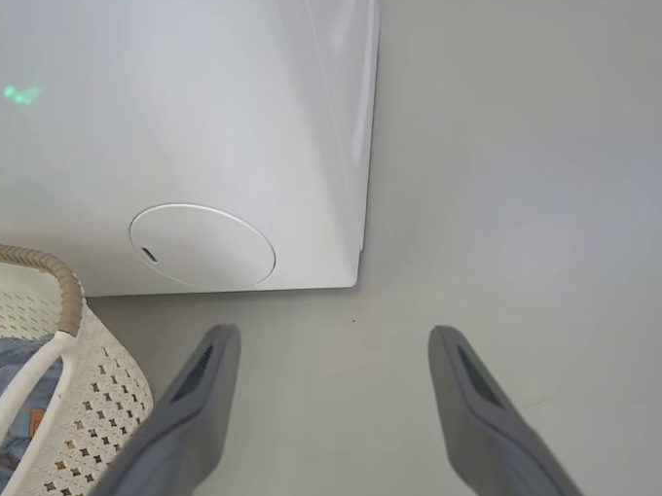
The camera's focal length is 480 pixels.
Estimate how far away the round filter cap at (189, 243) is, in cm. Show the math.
Real size ≈ 10.6 cm
Endpoints: (130, 223), (272, 271)
Size in the image = √((272 − 130)² + (271 − 223)²) = 150 px
Distance = focal length × real size / size in the image = 480 × 10.6 / 150 = 33.9 cm
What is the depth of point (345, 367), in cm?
35.5
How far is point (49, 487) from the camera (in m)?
0.251
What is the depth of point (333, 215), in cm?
30.1
